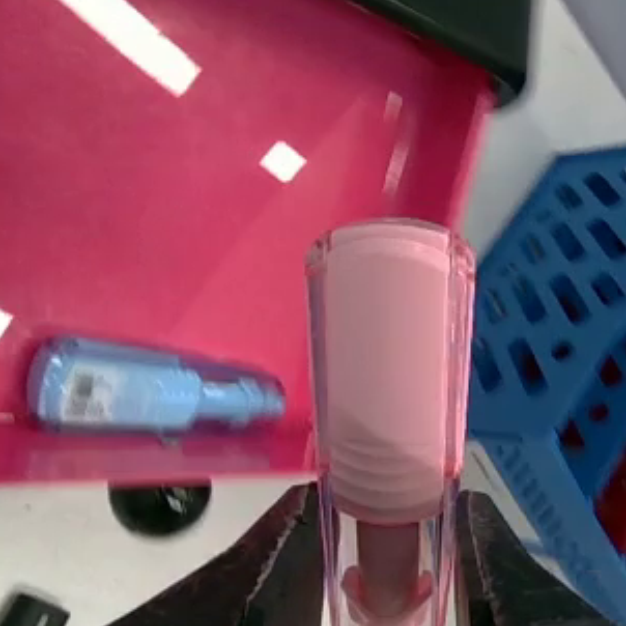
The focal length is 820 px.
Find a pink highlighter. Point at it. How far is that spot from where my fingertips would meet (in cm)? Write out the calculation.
Where the fingertips would meet: at (390, 503), depth ≈ 14.9 cm
Pink highlighter: at (390, 280), depth ≈ 12.5 cm
Ahead = object depth - fingertip depth = 12.5 - 14.9 = -2.4 cm
Right of the fingertips ≈ 0.1 cm
Down from the fingertips ≈ -3.7 cm
Straight-line distance = √(ahead² + right² + down²) = √((-2.4)² + 0.1² + (-3.7)²) = 4.4 cm
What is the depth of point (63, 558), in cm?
34.5
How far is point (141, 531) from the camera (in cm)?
24.6
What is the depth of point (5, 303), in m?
0.216
